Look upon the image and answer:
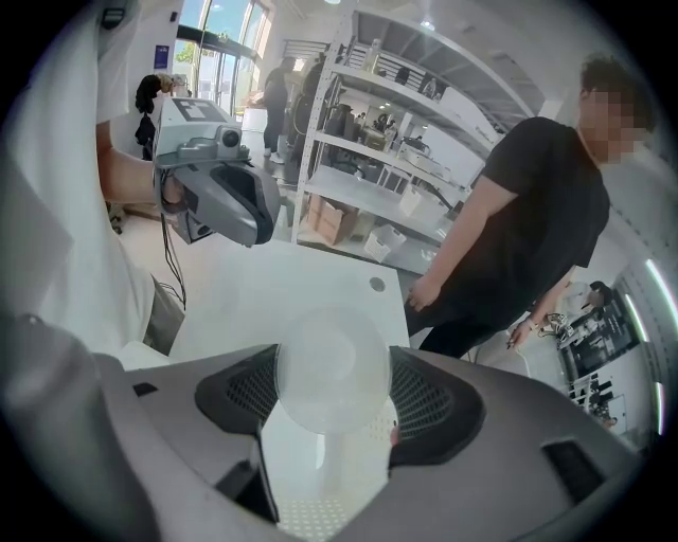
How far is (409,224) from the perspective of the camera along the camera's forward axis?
4.057ft

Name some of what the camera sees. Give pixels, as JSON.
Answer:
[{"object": "cup", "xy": [331, 355]}]

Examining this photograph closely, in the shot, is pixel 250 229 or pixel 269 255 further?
pixel 269 255

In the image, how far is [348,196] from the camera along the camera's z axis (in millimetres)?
1153

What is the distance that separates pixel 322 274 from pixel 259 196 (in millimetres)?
389

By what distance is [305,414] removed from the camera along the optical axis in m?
0.072

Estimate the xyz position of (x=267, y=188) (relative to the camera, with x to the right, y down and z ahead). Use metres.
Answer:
(-0.066, -0.076, 0.136)

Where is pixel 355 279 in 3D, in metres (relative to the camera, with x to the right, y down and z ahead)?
(0.061, 0.038, 0.525)

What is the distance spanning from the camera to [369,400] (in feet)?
0.252

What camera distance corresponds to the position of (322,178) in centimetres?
123.1

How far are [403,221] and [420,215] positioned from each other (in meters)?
0.175

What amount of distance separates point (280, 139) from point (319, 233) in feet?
6.355

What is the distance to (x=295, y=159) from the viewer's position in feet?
7.134

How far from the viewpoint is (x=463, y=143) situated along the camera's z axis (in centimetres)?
105.0

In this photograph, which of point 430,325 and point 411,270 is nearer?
point 430,325

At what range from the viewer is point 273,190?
0.144 m

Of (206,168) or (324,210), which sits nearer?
(206,168)

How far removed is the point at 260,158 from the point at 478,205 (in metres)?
2.871
